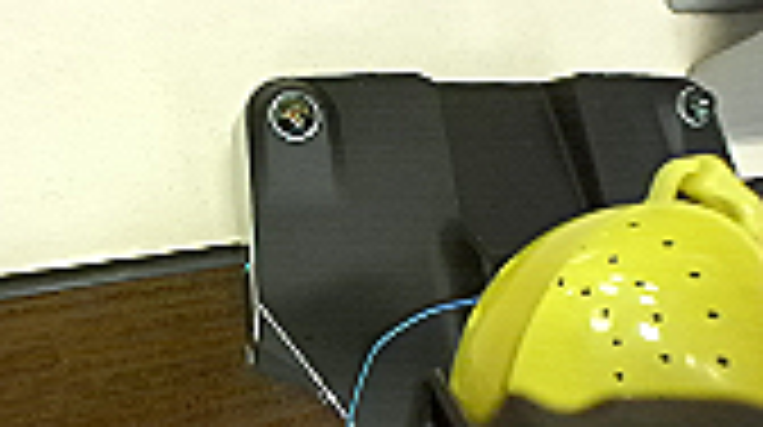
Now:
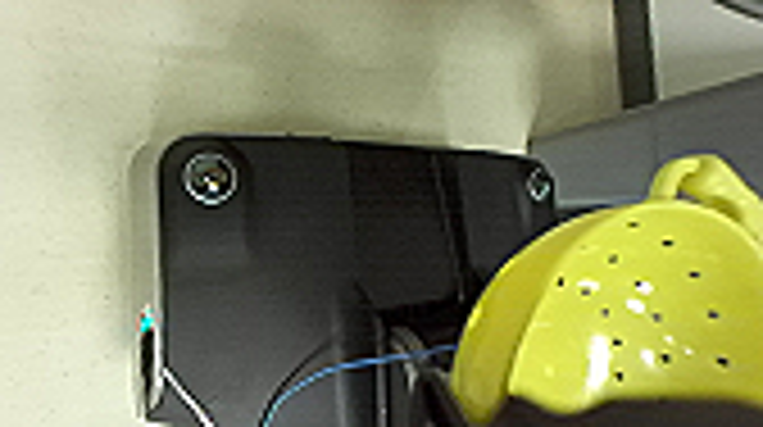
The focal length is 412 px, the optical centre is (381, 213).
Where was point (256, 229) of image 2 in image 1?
[344, 165]
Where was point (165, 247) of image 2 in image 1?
[257, 186]
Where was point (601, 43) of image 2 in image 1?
out of view
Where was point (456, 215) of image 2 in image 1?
[579, 147]
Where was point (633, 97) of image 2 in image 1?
out of view
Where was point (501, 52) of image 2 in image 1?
out of view
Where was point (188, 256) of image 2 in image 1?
[279, 194]
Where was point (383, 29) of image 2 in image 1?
out of view
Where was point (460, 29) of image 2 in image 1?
out of view
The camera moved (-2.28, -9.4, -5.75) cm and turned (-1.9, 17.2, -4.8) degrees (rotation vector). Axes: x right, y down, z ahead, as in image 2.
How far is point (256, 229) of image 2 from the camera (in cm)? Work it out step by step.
In image 1: (344, 165)
Lens distortion: small
Without the rotation = (344, 165) rotated by (1.9, -17.2, 4.8) degrees = (217, 138)
Parallax in y = 138 - 229 = -91 px
Pixels from centre = 138 - 213 = -75 px
Depth = (focal length * move down - pixels from centre * move ahead) / parallax = (412 * (-9.4) - (-75) * (-5.75)) / (-91) = (-3872.8 - 431.25) / (-91) = -4304.05 / (-91) = 47.3 cm
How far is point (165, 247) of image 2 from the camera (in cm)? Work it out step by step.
In image 1: (257, 186)
Lens distortion: small
Without the rotation = (257, 186) rotated by (1.9, -17.2, 4.8) degrees = (107, 149)
Parallax in y = 149 - 247 = -98 px
Pixels from centre = 149 - 213 = -64 px
Depth = (focal length * move down - pixels from centre * move ahead) / parallax = (412 * (-9.4) - (-64) * (-5.75)) / (-98) = (-3872.8 - 368) / (-98) = -4240.8 / (-98) = 43.3 cm
